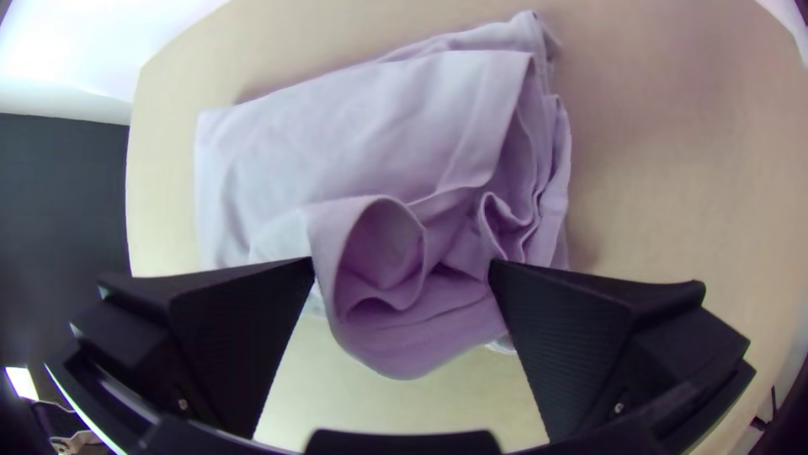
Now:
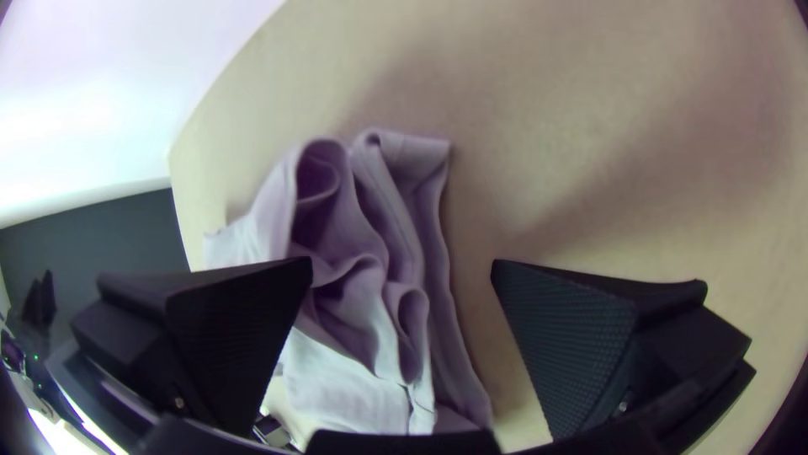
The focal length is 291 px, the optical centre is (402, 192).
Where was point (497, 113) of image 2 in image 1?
[590, 39]
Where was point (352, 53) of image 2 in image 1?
out of view
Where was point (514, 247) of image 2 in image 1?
[599, 113]
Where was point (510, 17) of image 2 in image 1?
[599, 0]
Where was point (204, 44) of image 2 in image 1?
out of view
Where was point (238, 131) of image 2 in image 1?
[310, 11]
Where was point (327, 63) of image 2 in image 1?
out of view
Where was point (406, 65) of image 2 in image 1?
out of view
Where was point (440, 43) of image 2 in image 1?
out of view
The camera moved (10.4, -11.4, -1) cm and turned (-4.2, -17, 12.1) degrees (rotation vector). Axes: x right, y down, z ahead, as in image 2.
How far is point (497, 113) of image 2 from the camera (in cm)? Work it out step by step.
Same point in image 1: (590, 39)
Lens distortion: too large to triangulate
Depth by eye ≈ 10.9 cm
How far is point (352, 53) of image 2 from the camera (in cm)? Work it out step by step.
Same point in image 1: out of view, so can't triangulate
Depth by eye ≈ 14.6 cm
